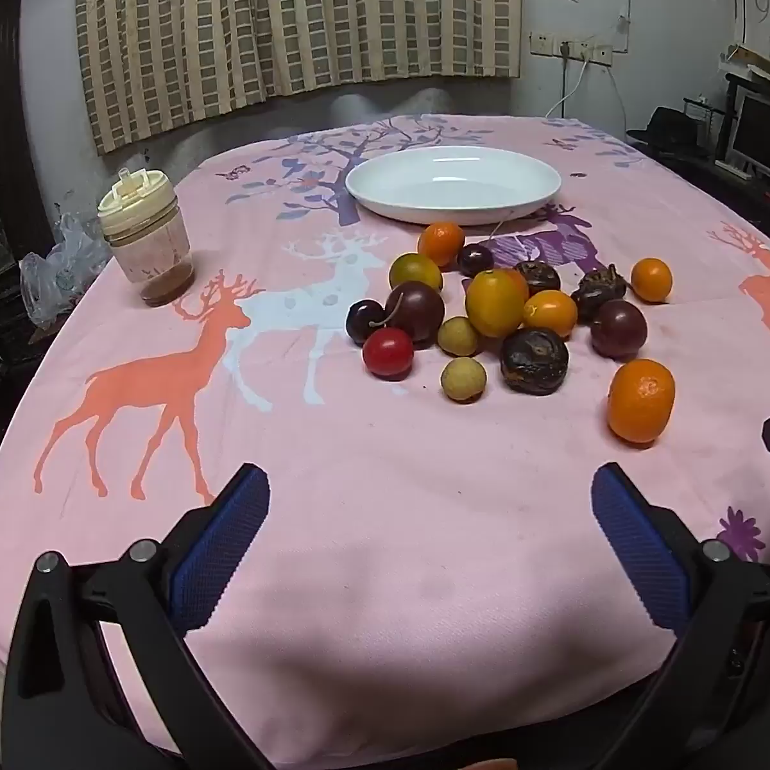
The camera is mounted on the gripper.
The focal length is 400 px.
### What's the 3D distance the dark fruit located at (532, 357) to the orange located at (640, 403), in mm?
The distance is about 70 mm.

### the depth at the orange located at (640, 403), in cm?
Approximately 18.1 cm.

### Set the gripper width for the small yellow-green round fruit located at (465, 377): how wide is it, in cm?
About 2.6 cm, judging by the image.

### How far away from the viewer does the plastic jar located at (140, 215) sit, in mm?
Maybe 258 mm.

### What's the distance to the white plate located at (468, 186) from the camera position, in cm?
Maybe 47.3 cm.

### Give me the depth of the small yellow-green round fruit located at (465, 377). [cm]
Roughly 22.2 cm.

